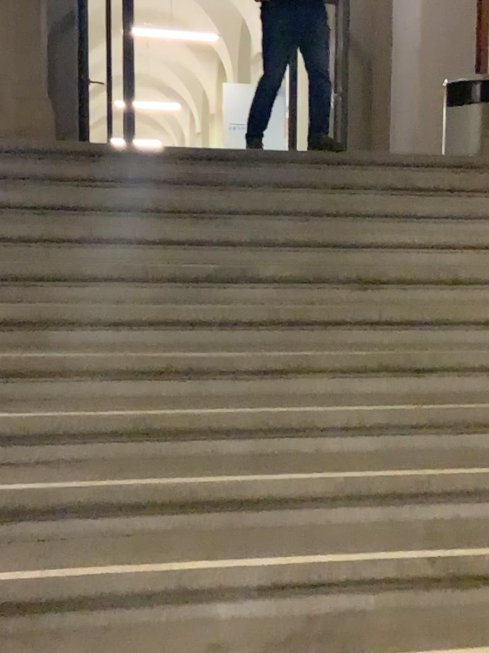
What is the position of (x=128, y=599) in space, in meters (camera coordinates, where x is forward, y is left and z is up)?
(2.64, 0.30, -0.71)

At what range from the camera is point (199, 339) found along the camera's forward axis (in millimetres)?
3733

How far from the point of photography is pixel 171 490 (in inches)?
120

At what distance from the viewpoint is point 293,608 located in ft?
8.67

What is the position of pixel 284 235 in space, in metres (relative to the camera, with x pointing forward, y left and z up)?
(4.56, -0.18, 0.42)

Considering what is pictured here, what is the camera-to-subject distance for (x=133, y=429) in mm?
3293

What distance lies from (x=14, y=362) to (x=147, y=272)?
795mm

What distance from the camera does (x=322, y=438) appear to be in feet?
10.9

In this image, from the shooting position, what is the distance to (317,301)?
4.04 meters

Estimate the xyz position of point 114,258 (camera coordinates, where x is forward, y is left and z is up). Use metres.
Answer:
(4.20, 0.54, 0.28)

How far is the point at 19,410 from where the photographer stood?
10.9ft

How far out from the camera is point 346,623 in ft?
8.54

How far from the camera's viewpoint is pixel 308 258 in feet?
14.3
